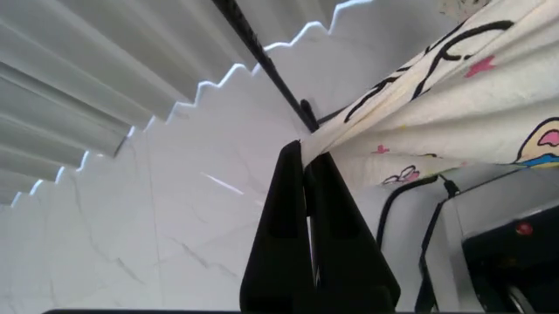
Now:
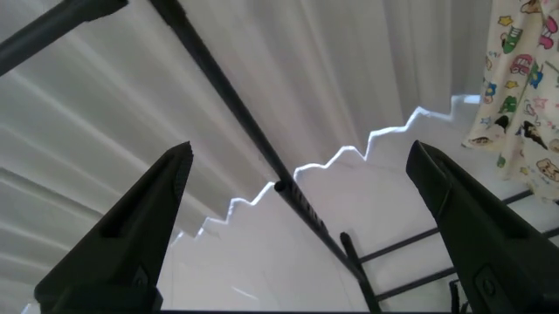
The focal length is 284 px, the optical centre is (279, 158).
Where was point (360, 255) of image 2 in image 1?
[318, 118]
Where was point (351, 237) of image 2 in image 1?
[311, 104]
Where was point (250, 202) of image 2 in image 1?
[216, 85]
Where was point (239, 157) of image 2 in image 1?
[200, 31]
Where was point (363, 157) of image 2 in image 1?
[328, 31]
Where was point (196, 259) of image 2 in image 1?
[170, 140]
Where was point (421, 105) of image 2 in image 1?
out of view
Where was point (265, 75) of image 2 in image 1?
out of view
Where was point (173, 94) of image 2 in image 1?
out of view
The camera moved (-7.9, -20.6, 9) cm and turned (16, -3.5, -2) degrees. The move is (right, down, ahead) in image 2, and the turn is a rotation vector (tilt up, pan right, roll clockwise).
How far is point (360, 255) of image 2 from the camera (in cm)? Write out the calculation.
Same point in image 1: (318, 118)
Lens distortion: small
Without the rotation = (318, 118) rotated by (-16, 3.5, 2) degrees = (336, 200)
Shift in y = 200 - 255 = -55 px
Pixels from centre = 200 - 158 = 42 px
Depth = (focal length · move down - pixels from centre · move ahead) / shift = (284 · (-20.6) - 42 · 9) / (-55) = (-5850.4 - 378) / (-55) = -6228.4 / (-55) = 113.2 cm
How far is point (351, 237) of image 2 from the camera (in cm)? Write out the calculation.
Same point in image 1: (311, 104)
Lens distortion: small
Without the rotation = (311, 104) rotated by (-16, 3.5, 2) degrees = (329, 185)
Shift in y = 185 - 237 = -52 px
Pixels from centre = 185 - 158 = 27 px
Depth = (focal length · move down - pixels from centre · move ahead) / shift = (284 · (-20.6) - 27 · 9) / (-52) = (-5850.4 - 243) / (-52) = -6093.4 / (-52) = 117.2 cm
